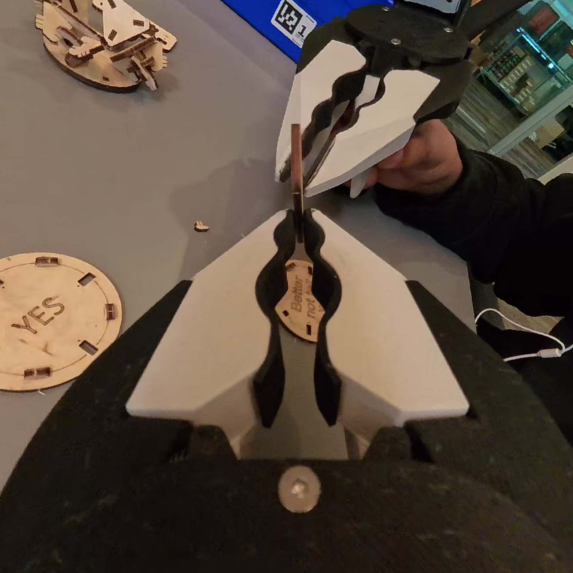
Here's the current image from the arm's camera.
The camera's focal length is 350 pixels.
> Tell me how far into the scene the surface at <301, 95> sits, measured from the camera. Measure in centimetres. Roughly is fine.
16
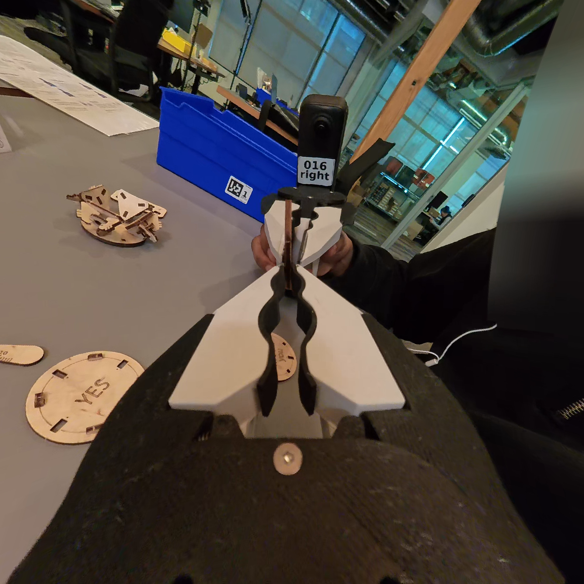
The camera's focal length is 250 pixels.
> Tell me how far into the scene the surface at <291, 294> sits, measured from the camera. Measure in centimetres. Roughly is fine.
31
